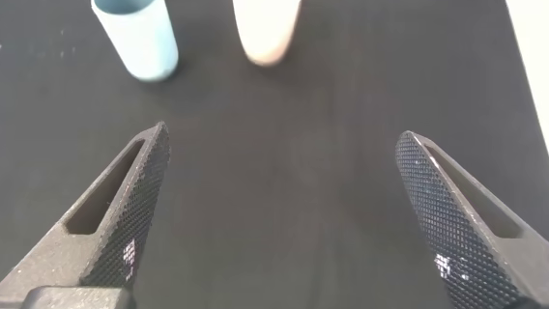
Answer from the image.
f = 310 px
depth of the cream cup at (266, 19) about 33.7 centimetres
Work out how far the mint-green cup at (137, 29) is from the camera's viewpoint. about 31.2 centimetres
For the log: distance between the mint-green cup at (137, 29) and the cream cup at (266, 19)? about 13.4 centimetres
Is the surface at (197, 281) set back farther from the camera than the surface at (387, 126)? no
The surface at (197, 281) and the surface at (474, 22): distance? about 51.2 centimetres
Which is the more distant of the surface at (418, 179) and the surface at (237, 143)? the surface at (237, 143)
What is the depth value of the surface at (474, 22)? about 46.9 centimetres
